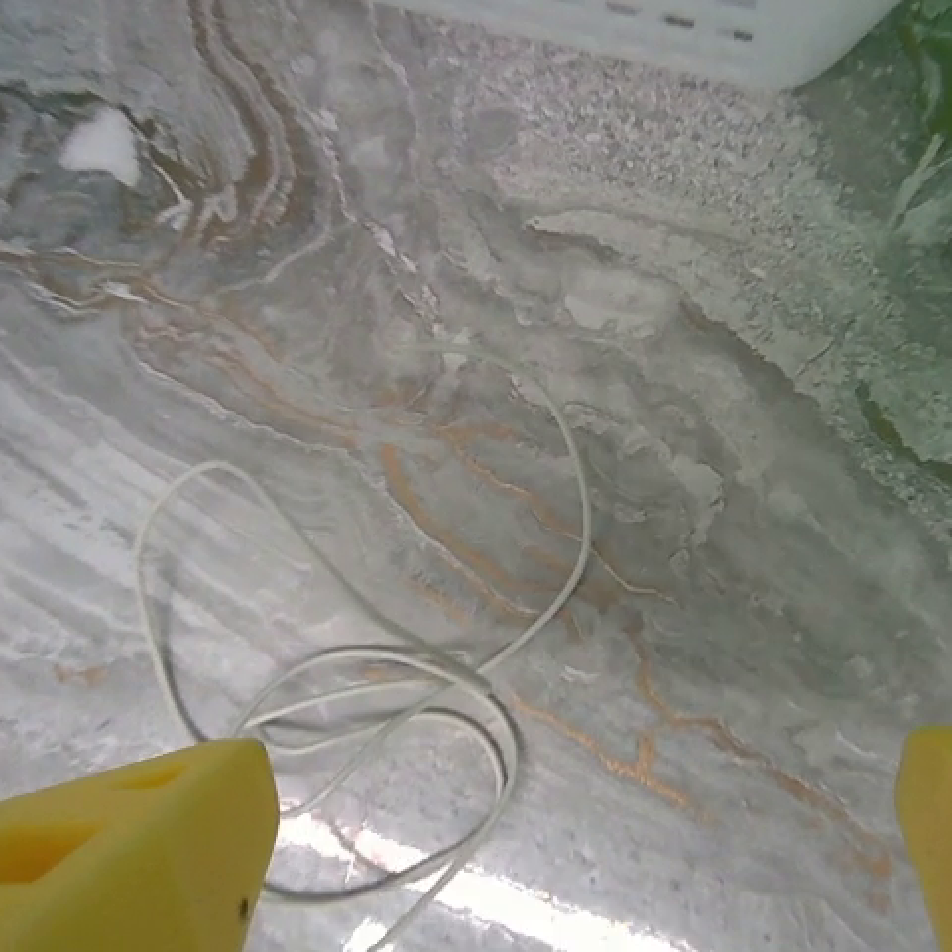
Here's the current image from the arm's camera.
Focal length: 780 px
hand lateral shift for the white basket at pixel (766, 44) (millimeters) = right 33
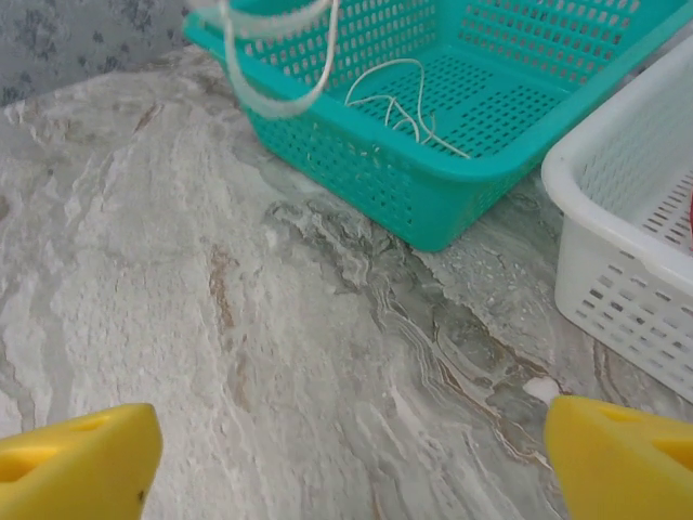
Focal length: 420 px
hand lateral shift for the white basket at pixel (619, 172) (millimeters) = right 171
